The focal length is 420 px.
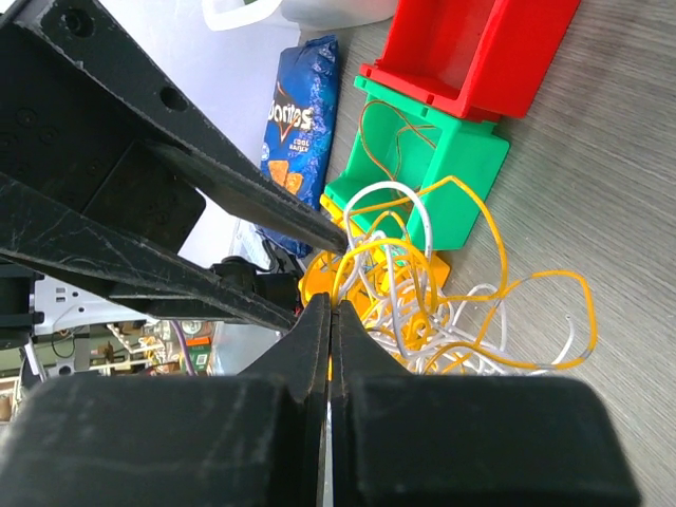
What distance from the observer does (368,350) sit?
0.302ft

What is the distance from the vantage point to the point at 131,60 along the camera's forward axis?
13.1 cm

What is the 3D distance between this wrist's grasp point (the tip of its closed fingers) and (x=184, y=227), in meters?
0.087

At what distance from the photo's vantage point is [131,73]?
131 millimetres

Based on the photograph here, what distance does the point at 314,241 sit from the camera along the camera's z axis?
6.44 inches

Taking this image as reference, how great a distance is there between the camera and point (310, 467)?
6.5 cm

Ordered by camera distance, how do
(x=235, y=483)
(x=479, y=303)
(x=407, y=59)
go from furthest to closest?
(x=407, y=59) > (x=479, y=303) > (x=235, y=483)

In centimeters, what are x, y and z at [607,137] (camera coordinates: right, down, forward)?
(17.9, -7.7, 27.2)

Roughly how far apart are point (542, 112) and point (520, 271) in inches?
4.85

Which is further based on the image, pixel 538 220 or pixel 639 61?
pixel 538 220

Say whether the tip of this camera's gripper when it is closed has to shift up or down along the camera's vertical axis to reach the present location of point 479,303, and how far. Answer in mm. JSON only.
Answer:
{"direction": "down", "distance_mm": 27}

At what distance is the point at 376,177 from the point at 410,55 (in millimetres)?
131

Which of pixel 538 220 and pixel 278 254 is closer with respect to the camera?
pixel 538 220

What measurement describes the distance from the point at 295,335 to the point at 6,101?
4.39 inches

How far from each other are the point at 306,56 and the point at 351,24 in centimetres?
8.4

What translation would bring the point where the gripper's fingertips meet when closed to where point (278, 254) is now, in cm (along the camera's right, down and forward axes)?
(-10.0, -1.6, 54.8)

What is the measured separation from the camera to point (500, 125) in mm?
342

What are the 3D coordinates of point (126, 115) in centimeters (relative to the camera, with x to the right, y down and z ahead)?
(-7.1, -4.6, 13.7)

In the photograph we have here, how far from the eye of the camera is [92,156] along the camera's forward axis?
148 millimetres

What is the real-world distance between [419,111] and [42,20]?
9.58 inches

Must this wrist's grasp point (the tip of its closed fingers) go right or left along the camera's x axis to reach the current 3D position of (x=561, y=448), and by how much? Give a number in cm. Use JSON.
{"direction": "right", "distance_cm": 2.0}

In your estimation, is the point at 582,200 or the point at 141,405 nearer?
the point at 141,405

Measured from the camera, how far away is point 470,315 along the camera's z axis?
371mm

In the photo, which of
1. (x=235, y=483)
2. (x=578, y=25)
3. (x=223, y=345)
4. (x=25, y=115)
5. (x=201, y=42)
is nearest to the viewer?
(x=235, y=483)

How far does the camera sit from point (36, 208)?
4.74 inches

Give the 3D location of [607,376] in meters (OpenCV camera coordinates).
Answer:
(0.180, 0.083, 0.275)

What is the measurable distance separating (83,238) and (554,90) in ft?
1.042
